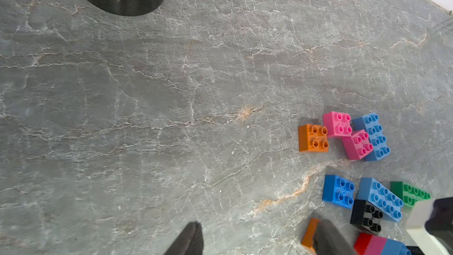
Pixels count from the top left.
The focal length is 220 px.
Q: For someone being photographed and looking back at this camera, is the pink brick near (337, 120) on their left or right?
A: left
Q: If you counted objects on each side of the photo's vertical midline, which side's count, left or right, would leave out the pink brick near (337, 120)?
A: left
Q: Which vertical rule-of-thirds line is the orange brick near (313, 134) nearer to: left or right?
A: right
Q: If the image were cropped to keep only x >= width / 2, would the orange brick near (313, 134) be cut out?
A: no
